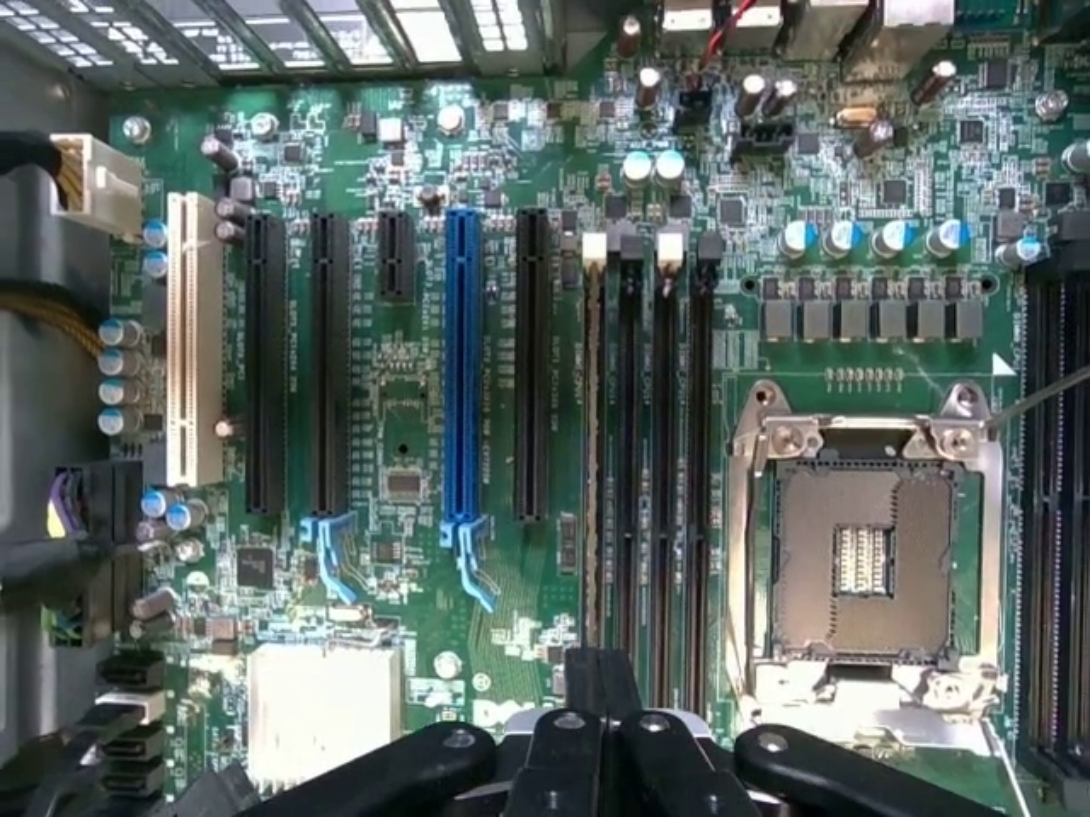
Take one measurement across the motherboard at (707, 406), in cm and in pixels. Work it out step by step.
Real size ≈ 28.6 cm
Edges: (106, 406), (1073, 406)
Size in the image = 1073 - 106 = 967 px
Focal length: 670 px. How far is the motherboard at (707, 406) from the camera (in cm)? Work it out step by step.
Depth = focal length × real size / size in the image = 670 × 28.6 / 967 = 19.8 cm
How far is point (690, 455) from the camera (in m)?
0.20
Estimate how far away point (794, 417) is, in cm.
19.1
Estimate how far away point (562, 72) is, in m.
0.20
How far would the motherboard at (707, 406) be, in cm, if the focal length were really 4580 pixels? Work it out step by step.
Depth = focal length × real size / size in the image = 4580 × 28.6 / 967 = 135.5 cm
